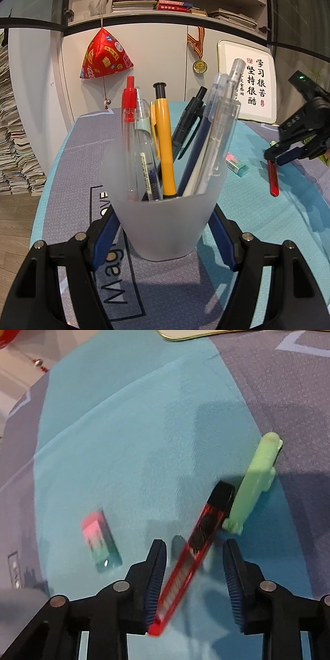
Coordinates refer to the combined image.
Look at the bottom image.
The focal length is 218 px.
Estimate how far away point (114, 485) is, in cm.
17.0
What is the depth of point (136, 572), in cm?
8.7
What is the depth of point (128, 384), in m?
0.19
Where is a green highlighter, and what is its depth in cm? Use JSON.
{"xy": [254, 481], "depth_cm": 12.6}
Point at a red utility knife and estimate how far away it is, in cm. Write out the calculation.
Pixel: (194, 555)
Endpoints: (179, 554), (200, 565)
Size in pixels = √((200 − 179)² + (565 − 554)²) = 24 px
Physical size ≈ 1.5 cm
Depth = focal length × physical size / size in pixels = 218 × 1.5 / 24 = 13.6 cm
